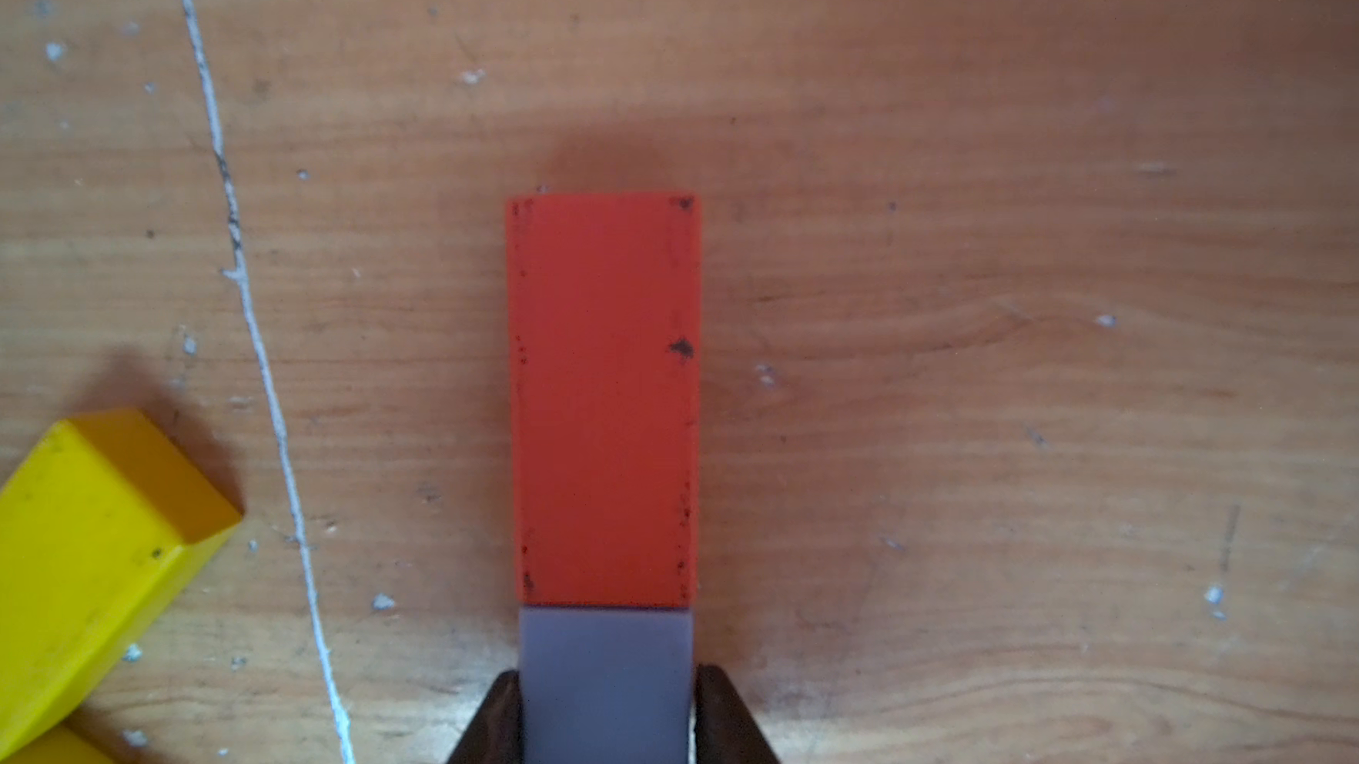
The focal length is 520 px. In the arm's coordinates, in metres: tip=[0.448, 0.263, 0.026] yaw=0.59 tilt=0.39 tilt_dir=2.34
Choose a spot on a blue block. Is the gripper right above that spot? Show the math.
Blue block: at (606, 752)
Where the gripper would land: (615, 698)
Error right in the image ≈ -0.001 m
Error up in the image ≈ -0.001 m
Image right, in the arm's axes = (cos(yaw), sin(yaw)) = (cos(0.59), sin(0.59)) = (0.831, 0.556)
Image up, in the arm's axes = (-sin(yaw), cos(yaw)) = (-0.556, 0.831)
Move = error right * image right + error up * image up = -0.001 * (0.831, 0.556) + (-0.001) * (-0.556, 0.831) = (0.000, -0.001) m
New position = tip + move = (0.448, 0.263) + (0.000, -0.001) = (0.448, 0.262) m
Length of the move = sqrt(0.000^2 + (-0.001)^2) = 0.001 m
Lined up (within 0.02 m)? 0.001 < 0.02, so yes
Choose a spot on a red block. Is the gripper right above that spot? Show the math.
Red block: at (602, 401)
Where the gripper would land: (615, 698)
Error right in the image ≈ -0.002 m
Error up in the image ≈ 0.052 m
Image right, in the arm's axes = (cos(yaw), sin(yaw)) = (cos(0.59), sin(0.59)) = (0.831, 0.556)
Image up, in the arm's axes = (-sin(yaw), cos(yaw)) = (-0.556, 0.831)
Move = error right * image right + error up * image up = -0.002 * (0.831, 0.556) + 0.052 * (-0.556, 0.831) = (-0.031, 0.042) m
New position = tip + move = (0.448, 0.263) + (-0.031, 0.042) = (0.417, 0.305) m
Length of the move = sqrt((-0.031)^2 + 0.042^2) = 0.052 m
Lined up (within 0.02 m)? 0.052 >= 0.02, so no
